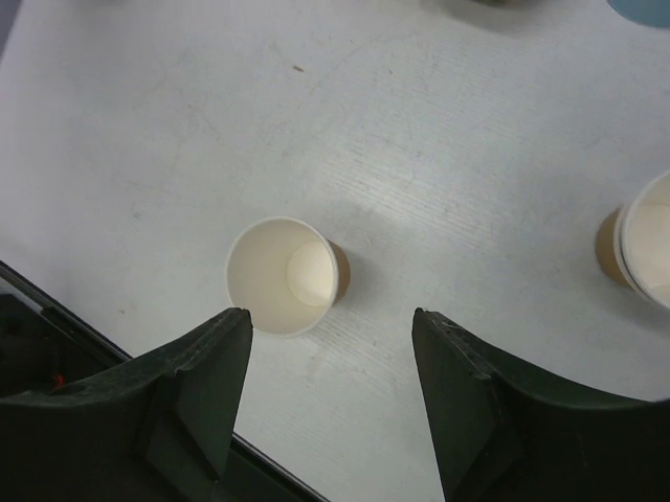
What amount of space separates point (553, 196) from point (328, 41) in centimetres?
24.5

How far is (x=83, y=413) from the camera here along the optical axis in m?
0.05

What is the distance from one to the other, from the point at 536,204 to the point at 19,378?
0.52 meters

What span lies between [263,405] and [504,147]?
0.32 m

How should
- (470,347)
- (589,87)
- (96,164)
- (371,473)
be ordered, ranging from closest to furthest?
(470,347), (589,87), (371,473), (96,164)

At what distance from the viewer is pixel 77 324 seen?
0.46 m

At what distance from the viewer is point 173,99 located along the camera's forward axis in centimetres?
43.8

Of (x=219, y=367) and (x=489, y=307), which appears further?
(x=489, y=307)

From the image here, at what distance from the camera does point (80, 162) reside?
1.551 feet

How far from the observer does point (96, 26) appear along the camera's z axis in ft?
1.55

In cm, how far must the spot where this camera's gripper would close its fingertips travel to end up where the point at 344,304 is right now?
22.7

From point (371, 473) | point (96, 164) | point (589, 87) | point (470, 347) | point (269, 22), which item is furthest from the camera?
point (96, 164)

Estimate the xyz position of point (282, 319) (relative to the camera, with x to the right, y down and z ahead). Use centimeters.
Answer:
(-4.0, 5.6, 32.9)

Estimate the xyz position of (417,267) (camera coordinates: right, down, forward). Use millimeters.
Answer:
(73, 15, 356)

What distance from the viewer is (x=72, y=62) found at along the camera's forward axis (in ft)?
1.58

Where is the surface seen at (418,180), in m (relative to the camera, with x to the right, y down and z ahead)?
(0.074, -0.060, 0.359)

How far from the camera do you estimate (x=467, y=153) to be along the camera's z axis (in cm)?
34.8

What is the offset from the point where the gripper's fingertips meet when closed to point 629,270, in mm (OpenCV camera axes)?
(167, -7, 76)

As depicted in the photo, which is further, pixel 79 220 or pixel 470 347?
pixel 79 220

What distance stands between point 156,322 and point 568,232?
399 millimetres

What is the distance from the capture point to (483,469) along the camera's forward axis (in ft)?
0.27

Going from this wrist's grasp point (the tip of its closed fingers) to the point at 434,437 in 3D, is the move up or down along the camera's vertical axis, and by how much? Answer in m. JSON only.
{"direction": "down", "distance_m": 0.037}

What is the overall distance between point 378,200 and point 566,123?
0.16 metres

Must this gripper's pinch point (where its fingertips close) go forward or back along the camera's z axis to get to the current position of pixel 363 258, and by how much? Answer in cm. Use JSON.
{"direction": "forward", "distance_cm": 22.1}

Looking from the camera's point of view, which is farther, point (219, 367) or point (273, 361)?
point (273, 361)

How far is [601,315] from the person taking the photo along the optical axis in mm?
313

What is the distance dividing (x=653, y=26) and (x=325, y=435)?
1.398 feet
